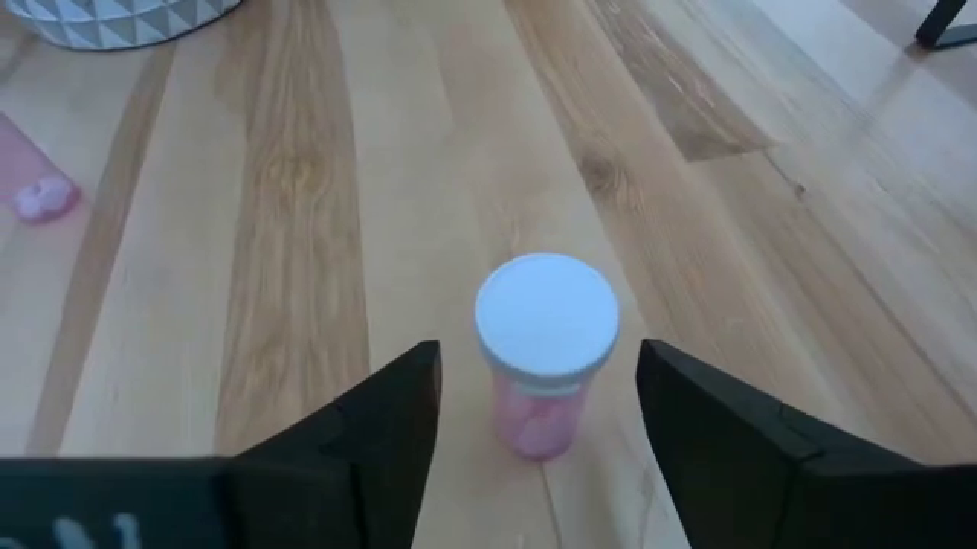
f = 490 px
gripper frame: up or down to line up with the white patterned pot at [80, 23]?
up
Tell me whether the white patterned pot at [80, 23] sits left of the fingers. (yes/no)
yes
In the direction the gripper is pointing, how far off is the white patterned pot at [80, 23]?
178 millimetres
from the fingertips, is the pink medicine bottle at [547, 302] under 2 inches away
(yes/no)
yes
